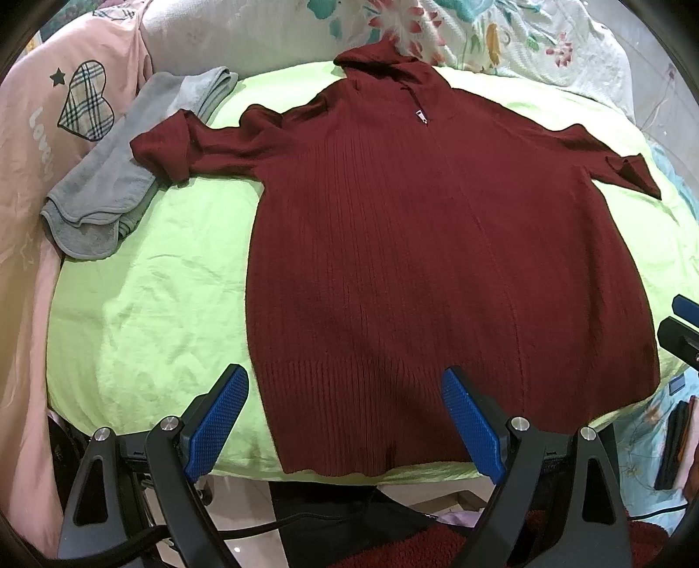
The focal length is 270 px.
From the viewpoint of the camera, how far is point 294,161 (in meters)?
0.287

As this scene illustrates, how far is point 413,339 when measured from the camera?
17.6cm

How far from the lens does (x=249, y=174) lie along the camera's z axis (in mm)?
297

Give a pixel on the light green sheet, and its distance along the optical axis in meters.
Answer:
(153,305), 0.221 meters

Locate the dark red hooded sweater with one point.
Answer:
(393, 244)

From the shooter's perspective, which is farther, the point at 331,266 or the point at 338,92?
the point at 338,92

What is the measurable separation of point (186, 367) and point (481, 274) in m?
0.250

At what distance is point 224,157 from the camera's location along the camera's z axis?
1.005 ft

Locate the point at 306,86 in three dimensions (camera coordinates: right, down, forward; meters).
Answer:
(-0.077, -0.416, 0.425)

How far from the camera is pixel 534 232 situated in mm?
218

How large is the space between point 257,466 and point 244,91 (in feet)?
2.142

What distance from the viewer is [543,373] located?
6.10 inches

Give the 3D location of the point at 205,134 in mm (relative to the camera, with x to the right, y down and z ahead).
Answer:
(-214, -243, 324)

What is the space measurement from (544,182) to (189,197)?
18.40 inches

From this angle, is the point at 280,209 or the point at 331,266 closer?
the point at 331,266

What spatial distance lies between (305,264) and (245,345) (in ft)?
0.261

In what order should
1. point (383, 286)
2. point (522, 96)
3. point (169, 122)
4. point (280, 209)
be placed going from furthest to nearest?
point (522, 96) → point (169, 122) → point (280, 209) → point (383, 286)

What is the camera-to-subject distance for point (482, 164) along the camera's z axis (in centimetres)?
26.7

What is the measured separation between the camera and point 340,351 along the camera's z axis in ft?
0.581

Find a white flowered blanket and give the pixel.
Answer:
(503, 39)

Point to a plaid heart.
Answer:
[88,104]

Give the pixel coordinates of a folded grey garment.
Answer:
[122, 175]
